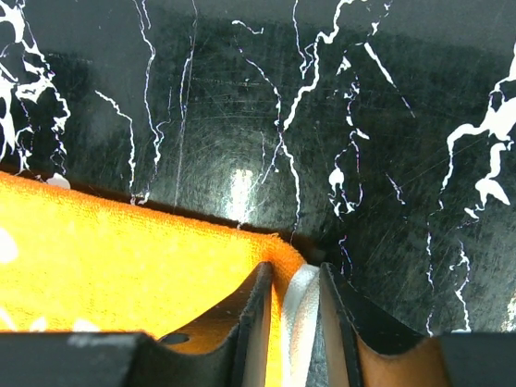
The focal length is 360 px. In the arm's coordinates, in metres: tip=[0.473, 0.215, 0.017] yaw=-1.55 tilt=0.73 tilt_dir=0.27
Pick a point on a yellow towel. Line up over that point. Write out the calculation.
Yellow towel: pixel (87, 261)
Where the gripper would land: (295, 271)
Error right in the image ≈ -0.099 m
Error up in the image ≈ 0.000 m
Image right, in the arm's axes = (cos(yaw), sin(yaw)) = (cos(-1.55), sin(-1.55)) = (0.021, -1.000)
Image up, in the arm's axes = (-sin(yaw), cos(yaw)) = (1.000, 0.021)
Move = error right * image right + error up * image up = -0.099 * (0.021, -1.000) + 0.000 * (1.000, 0.021) = (-0.002, 0.099) m
Target = tip + move = (0.473, 0.215) + (-0.002, 0.099) = (0.471, 0.314) m
Length of the move = sqrt((-0.002)^2 + 0.099^2) = 0.099 m
Already lined up (within 0.02 m)? 0.099 >= 0.02, so no
